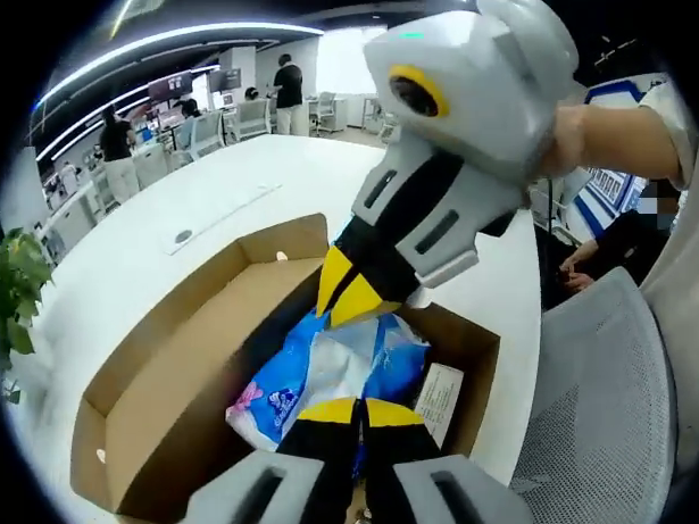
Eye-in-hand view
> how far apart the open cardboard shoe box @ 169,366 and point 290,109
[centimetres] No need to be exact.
351
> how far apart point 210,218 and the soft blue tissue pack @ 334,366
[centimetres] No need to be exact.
43
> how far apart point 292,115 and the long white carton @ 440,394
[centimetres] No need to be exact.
366
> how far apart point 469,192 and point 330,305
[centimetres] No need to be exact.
10
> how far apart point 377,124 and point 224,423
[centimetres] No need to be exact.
468
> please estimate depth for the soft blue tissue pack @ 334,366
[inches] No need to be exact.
5
